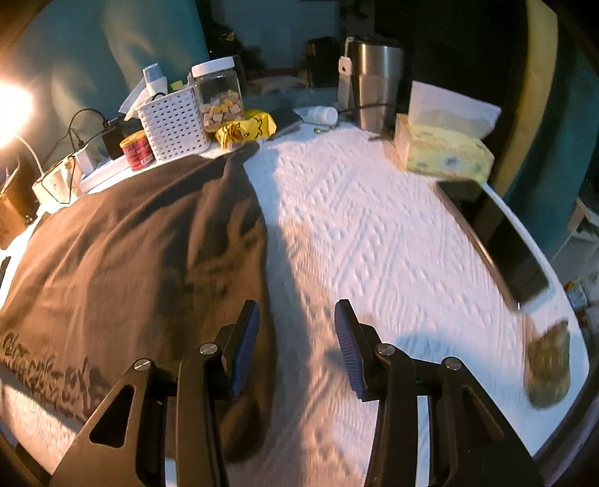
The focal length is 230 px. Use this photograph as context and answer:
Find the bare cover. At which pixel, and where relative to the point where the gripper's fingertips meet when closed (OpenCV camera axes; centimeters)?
[367, 225], offset (6.0, -5.3, 6.7)

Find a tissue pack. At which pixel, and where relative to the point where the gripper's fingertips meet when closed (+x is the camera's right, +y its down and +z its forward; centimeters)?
[442,150], offset (16.4, -14.3, 8.0)

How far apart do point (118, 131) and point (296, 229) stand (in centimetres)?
41.4

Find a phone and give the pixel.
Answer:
[502, 232]

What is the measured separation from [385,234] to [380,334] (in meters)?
0.088

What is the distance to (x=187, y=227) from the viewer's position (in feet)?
0.612

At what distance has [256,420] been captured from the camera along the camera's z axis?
0.099 m

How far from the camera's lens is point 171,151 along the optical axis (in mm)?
311

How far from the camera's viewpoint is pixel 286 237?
0.193 meters

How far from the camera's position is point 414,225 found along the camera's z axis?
19.2 cm

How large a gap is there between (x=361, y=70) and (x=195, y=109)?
257 mm

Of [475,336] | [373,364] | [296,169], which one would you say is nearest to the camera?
[373,364]

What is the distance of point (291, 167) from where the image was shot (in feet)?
0.877

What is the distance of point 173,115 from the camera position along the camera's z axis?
270 millimetres

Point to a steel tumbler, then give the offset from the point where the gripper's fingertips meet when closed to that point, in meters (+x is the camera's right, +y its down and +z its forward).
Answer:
[376,86], offset (0.116, -0.270, 0.141)

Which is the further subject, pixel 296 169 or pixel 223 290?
pixel 296 169

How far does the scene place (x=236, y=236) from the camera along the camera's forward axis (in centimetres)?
18.5

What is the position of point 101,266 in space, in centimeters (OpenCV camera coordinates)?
(-19.1, 2.2, 16.4)

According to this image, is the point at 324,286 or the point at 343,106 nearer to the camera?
the point at 324,286

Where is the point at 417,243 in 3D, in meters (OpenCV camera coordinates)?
(0.103, 0.000, 0.179)

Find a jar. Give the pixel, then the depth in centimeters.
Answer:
(219, 99), 27.7 centimeters

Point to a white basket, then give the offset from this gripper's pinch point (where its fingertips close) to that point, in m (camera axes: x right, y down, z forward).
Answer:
(174, 126), offset (-0.190, -0.217, 0.154)

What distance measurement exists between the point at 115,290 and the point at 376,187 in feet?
0.881
